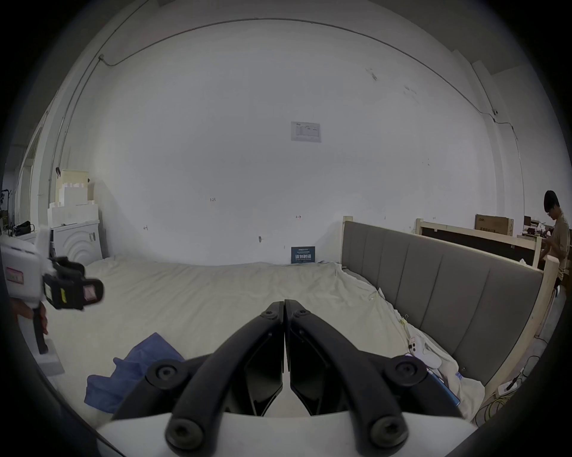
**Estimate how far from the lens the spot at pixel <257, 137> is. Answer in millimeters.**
roughly 1092 millimeters

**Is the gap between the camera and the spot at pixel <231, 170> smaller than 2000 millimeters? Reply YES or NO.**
YES

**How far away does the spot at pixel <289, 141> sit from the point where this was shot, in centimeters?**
roughly 111.5 centimeters

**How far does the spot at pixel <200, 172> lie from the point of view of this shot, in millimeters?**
roughly 1085 millimeters

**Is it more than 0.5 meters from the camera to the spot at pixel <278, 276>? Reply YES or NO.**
YES

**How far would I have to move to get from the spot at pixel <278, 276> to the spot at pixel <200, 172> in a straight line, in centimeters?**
roughly 90.9 centimeters

